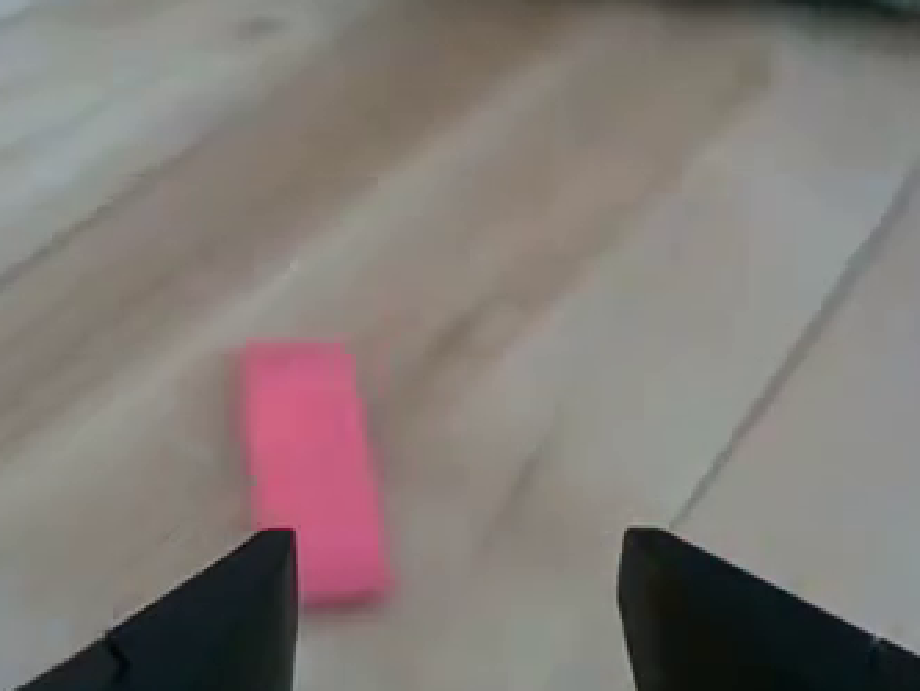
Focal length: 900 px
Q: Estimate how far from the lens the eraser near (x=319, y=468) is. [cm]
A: Depth: 15.9cm.
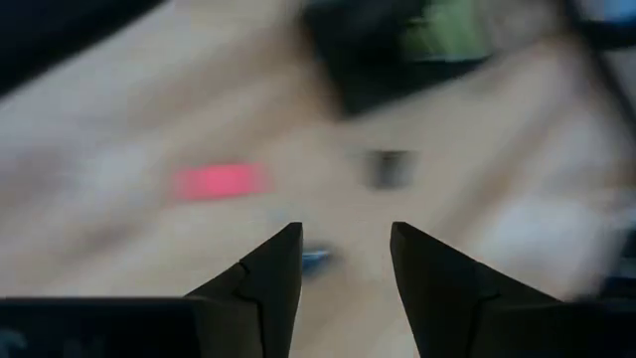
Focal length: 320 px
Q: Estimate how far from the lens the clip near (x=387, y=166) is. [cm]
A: Depth: 27.7cm.
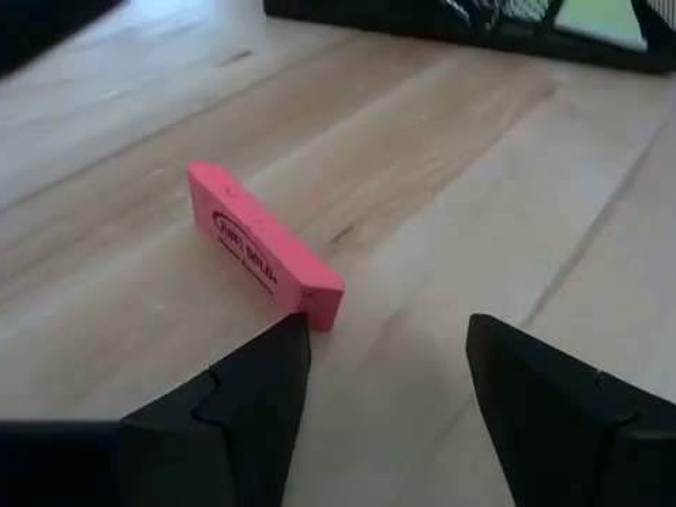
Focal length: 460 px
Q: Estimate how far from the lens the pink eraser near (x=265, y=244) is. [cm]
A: Depth: 9.1cm.
